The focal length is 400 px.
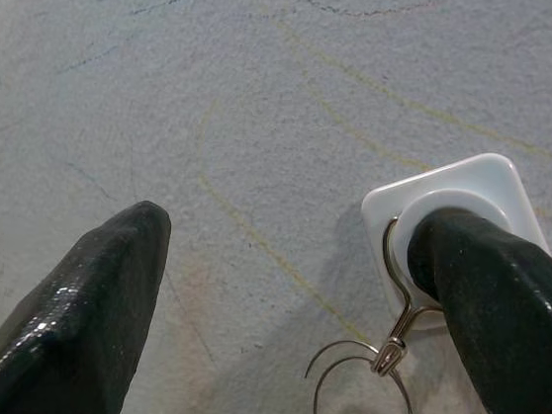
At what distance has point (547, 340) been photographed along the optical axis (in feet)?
0.204

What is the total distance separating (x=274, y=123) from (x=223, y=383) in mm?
89

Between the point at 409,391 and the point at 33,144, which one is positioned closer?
the point at 409,391

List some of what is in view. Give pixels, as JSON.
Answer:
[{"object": "key ring", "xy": [364, 385]}]

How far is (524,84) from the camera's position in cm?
10.7

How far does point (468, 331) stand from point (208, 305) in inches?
3.30

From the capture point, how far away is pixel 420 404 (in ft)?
0.351

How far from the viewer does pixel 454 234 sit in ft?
0.290

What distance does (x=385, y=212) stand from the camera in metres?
0.112

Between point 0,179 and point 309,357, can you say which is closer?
point 309,357

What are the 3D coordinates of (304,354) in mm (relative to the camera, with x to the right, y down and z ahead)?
(8, 44, 122)

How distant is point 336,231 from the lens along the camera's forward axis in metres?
0.121

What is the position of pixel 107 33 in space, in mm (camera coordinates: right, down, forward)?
(-75, -77, 172)

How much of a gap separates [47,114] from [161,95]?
6.8 centimetres

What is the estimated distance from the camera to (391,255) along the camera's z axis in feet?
0.361

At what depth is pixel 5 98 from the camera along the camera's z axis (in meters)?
0.199

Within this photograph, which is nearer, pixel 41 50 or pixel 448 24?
pixel 448 24

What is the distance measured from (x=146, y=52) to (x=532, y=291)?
155mm
